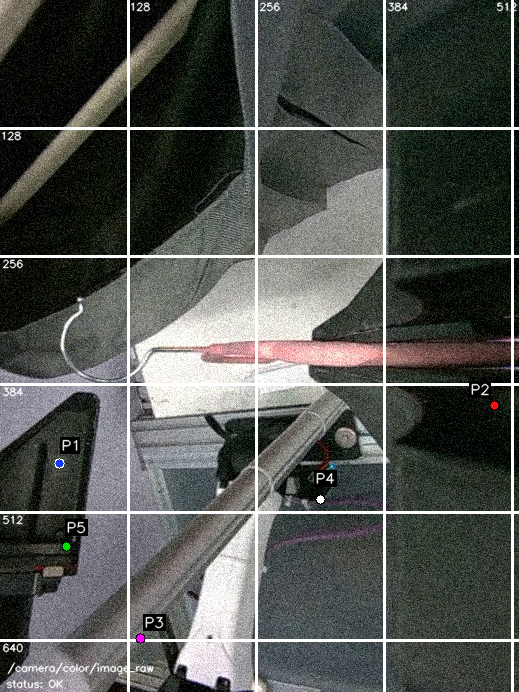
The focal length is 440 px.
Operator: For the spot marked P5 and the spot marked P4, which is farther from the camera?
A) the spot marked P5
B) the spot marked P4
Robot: B
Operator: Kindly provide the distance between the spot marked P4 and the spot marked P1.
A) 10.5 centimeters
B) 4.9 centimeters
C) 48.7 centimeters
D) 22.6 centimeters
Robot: C
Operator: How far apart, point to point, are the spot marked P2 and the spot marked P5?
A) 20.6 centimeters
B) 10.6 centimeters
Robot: A
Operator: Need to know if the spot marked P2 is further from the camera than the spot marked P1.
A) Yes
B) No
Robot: B
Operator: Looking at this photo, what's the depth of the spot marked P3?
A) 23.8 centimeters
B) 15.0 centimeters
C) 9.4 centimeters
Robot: B
